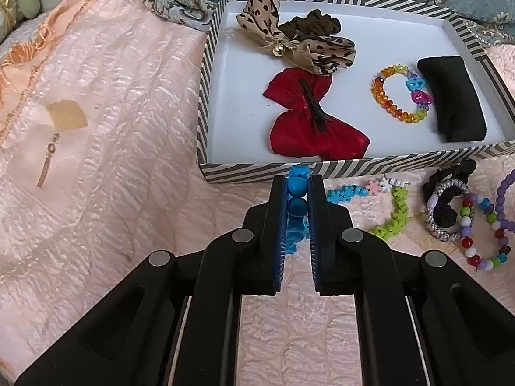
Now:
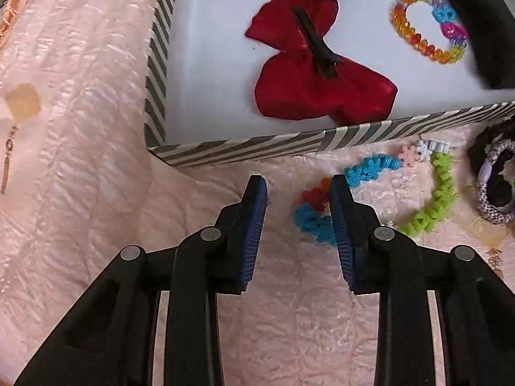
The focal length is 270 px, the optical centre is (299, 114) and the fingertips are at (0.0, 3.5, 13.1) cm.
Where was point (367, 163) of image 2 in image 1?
[343, 189]
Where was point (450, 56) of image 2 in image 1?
[414, 117]
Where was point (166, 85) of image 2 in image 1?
[207, 125]
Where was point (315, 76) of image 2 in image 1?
[311, 129]
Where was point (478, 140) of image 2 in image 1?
[431, 179]
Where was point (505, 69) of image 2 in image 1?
[458, 127]
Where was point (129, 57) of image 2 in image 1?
[176, 99]
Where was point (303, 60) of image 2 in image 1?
[304, 117]
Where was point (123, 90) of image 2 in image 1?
[171, 123]
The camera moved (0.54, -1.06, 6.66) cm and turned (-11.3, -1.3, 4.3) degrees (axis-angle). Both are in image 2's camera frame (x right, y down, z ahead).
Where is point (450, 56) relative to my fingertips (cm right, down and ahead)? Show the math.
Same point in image 1: (414, 117)
Lens distortion: too large to triangulate
Depth by eye ≈ 17.4 cm
Right of the camera ≈ 11.3 cm
Down from the camera ≈ -4.3 cm
From the fingertips = (right, down, depth) - fingertips = (11.3, -4.3, 17.4) - (0.0, 3.5, 13.1) = (11.3, -7.8, 4.3) cm
Would the fingertips close on that exact spot? no
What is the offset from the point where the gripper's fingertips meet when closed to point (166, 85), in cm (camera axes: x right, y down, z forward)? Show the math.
Same point in image 1: (207, 125)
Lens distortion: too large to triangulate
Depth by eye ≈ 13.6 cm
Right of the camera ≈ -7.3 cm
Down from the camera ≈ -1.6 cm
From the fingertips = (right, down, depth) - fingertips = (-7.3, -1.6, 13.6) - (0.0, 3.5, 13.1) = (-7.3, -5.1, 0.5) cm
Would the fingertips close on that exact spot? no
